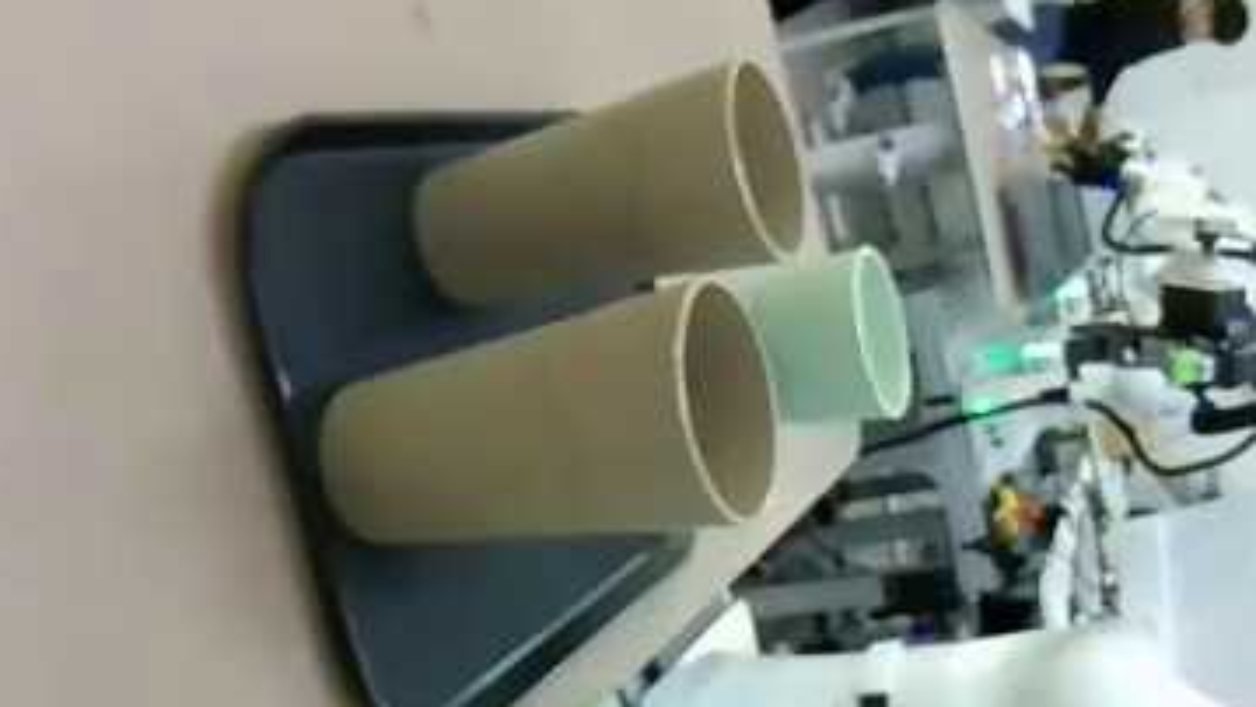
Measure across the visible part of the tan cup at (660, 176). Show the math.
True size ≈ 16.9 cm
Edge pixels: (415, 216), (798, 154)
Size in the image = √((798 - 415)² + (216 - 154)²) = 388 px
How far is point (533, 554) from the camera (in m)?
0.605
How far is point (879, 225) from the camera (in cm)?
351.2
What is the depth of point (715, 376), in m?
0.470
